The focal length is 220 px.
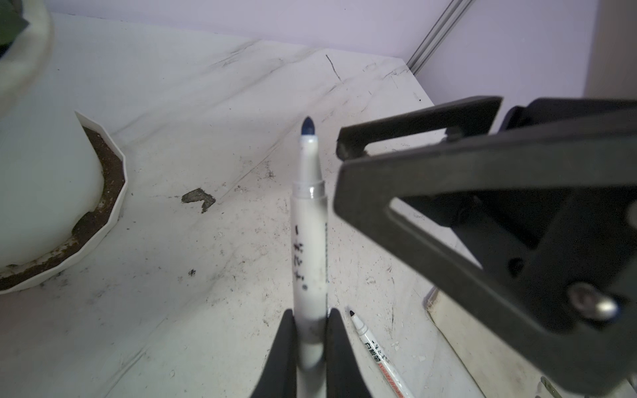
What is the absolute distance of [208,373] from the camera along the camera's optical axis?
0.185 m

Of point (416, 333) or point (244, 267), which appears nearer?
point (244, 267)

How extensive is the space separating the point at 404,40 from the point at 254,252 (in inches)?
24.15

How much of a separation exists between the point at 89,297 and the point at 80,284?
1.2 cm

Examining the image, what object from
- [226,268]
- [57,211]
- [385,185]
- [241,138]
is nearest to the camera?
[385,185]

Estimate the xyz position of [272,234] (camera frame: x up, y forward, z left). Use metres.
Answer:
(-0.042, 0.258, 0.047)

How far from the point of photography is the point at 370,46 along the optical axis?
0.537 m

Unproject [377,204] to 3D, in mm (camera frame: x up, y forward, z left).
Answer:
(-2, 66, -19)

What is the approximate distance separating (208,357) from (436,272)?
0.206 metres

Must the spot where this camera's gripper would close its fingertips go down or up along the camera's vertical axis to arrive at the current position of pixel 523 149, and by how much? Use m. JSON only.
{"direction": "up", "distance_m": 0.060}

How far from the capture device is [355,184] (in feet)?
0.219

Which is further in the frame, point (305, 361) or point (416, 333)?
point (416, 333)

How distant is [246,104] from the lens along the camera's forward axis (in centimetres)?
32.7

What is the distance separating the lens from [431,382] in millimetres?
253

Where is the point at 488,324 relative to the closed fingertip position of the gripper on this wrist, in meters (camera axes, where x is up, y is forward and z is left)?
(0.016, -0.031, -0.050)

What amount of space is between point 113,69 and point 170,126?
95mm

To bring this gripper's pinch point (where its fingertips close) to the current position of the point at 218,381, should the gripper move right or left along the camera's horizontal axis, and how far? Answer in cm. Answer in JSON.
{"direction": "left", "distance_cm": 7.9}

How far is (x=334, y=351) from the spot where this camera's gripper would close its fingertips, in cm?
2.5

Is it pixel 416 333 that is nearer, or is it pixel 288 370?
pixel 288 370

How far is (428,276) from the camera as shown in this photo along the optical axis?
67 millimetres

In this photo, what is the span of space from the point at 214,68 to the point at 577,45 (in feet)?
2.084

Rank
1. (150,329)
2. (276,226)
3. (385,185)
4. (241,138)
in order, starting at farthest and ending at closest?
(241,138) → (276,226) → (150,329) → (385,185)

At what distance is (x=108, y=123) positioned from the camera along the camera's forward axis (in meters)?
0.241

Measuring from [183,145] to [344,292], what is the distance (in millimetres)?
248

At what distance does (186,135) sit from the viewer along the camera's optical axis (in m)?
0.270

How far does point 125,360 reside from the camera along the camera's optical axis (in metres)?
0.170

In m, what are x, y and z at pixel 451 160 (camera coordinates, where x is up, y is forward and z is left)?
(0.008, 0.057, -0.035)
